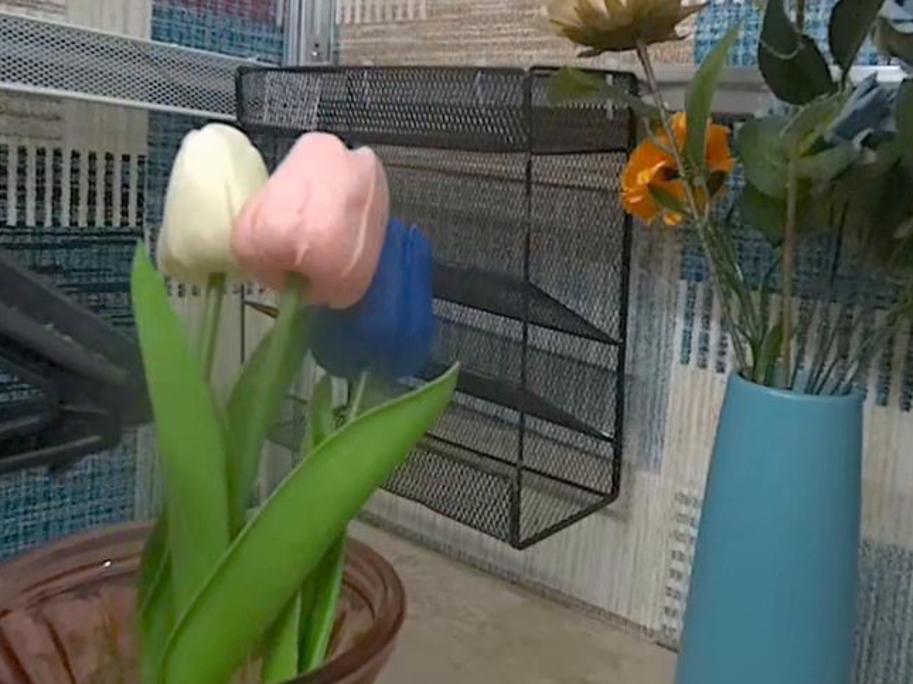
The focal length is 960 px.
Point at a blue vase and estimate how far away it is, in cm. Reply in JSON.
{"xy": [762, 679], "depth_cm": 50.0}
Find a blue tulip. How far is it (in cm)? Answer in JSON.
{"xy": [375, 343], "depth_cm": 25.7}
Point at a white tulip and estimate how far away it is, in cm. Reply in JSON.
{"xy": [215, 183], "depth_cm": 26.1}
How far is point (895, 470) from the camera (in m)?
0.635
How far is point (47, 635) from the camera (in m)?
0.228
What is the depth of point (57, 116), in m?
0.787
